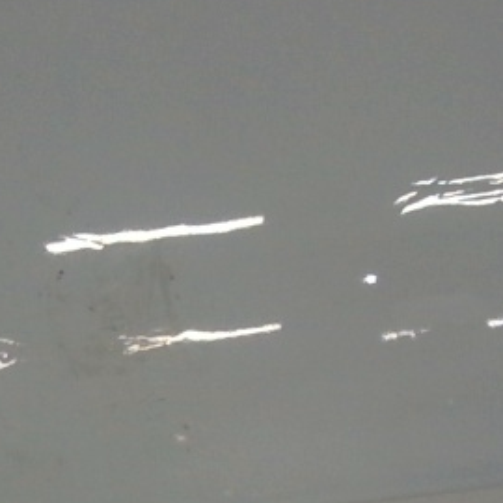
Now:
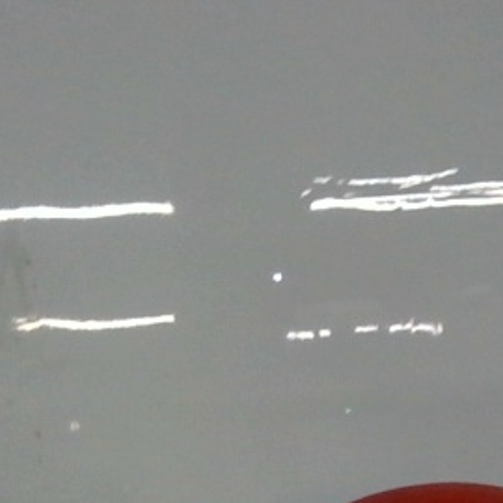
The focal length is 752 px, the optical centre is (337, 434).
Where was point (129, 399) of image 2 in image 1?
[261, 393]
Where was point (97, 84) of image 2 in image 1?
[224, 116]
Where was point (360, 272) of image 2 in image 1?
[466, 265]
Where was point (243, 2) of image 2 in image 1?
[347, 29]
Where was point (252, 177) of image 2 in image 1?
[362, 186]
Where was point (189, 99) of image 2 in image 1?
[303, 121]
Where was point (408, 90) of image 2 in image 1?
out of view
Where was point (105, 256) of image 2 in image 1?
[236, 267]
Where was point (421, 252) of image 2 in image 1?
out of view
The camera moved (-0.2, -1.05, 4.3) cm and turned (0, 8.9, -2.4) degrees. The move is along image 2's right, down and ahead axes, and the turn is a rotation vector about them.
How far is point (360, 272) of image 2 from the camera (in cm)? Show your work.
In image 1: (466, 265)
Lens distortion: small
Without the rotation = (466, 265) rotated by (0, -8.9, 2.4) degrees = (355, 271)
Shift in x = 355 - 360 = -5 px, too small to triangulate
Depth by eye ~ 48.6 cm
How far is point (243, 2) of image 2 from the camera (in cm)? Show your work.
In image 1: (347, 29)
Lens distortion: too large to triangulate
Depth by eye ~ 43.1 cm
